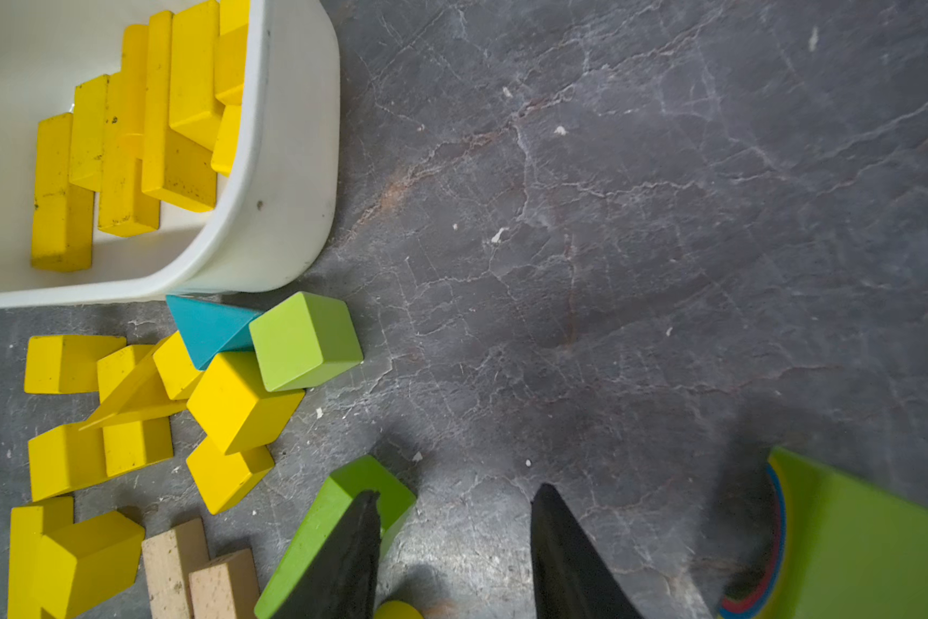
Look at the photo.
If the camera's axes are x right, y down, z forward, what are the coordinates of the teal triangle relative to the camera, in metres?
(-0.104, 0.005, 0.159)
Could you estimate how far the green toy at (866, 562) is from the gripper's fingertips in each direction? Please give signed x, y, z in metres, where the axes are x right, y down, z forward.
(0.100, 0.006, -0.007)
